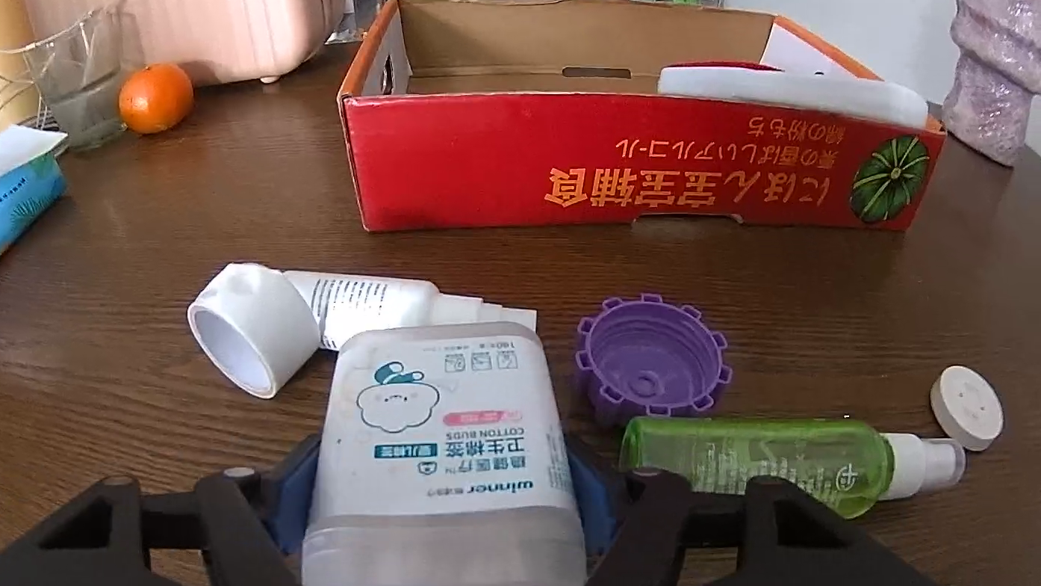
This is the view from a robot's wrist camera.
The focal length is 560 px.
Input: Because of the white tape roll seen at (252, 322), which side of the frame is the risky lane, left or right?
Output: left
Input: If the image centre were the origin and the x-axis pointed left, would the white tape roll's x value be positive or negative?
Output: positive
